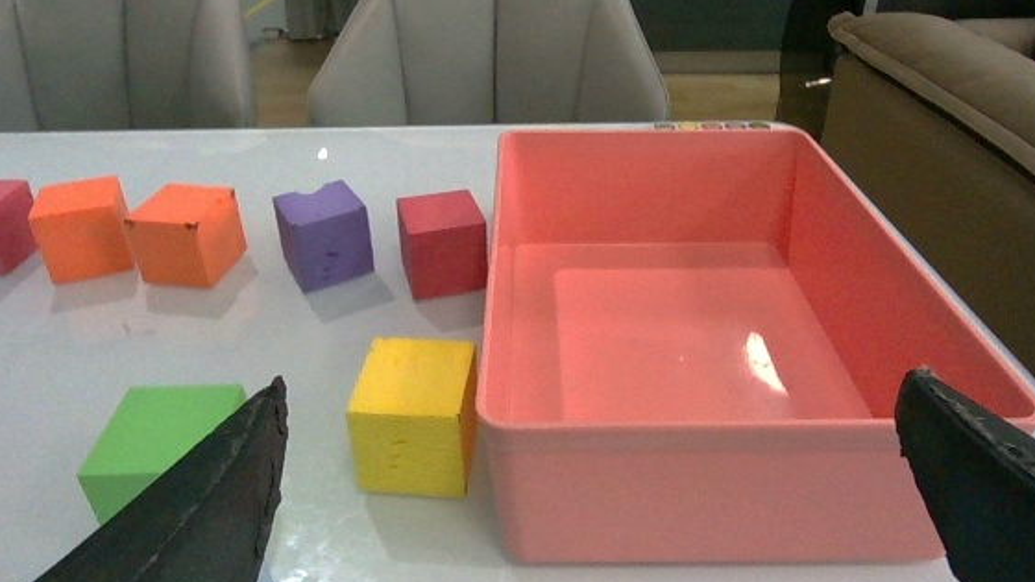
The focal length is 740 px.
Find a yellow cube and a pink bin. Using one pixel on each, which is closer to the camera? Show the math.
Yellow cube: pixel (413, 412), depth ~ 37.6 cm
Pink bin: pixel (705, 488), depth ~ 33.1 cm
Compare the depths: 33.1 < 37.6
Answer: pink bin
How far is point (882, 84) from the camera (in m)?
1.48
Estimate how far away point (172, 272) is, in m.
0.58
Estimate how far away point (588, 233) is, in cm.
63.2
